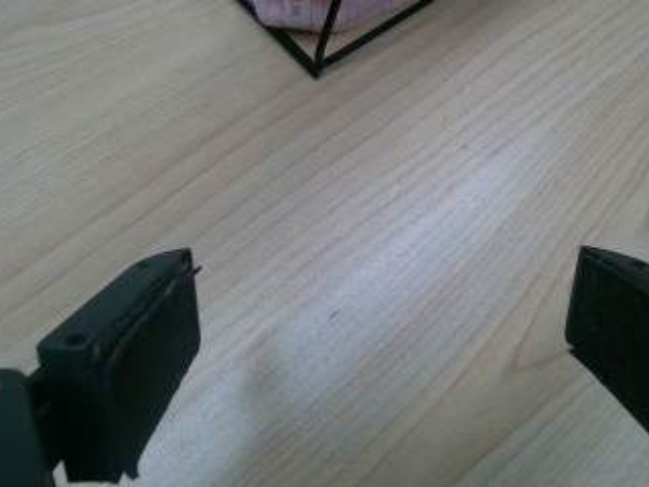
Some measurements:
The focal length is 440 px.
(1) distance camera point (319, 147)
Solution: 16.7 centimetres from the camera.
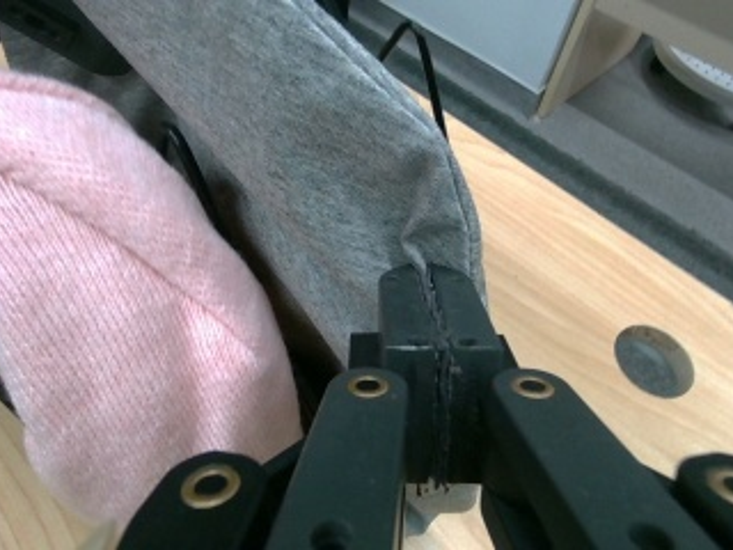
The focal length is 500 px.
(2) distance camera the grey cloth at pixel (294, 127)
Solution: 11.2 centimetres from the camera.
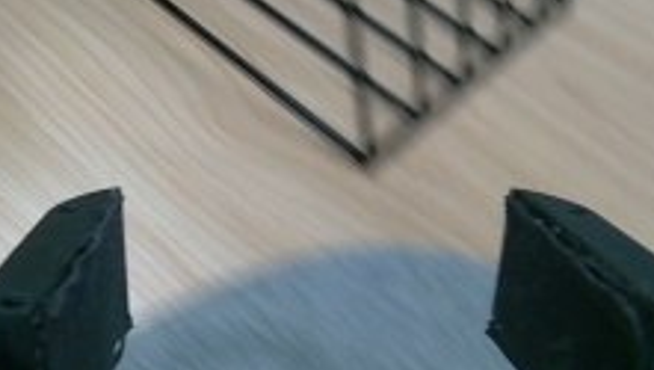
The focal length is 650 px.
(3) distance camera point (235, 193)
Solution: 21.7 centimetres from the camera.
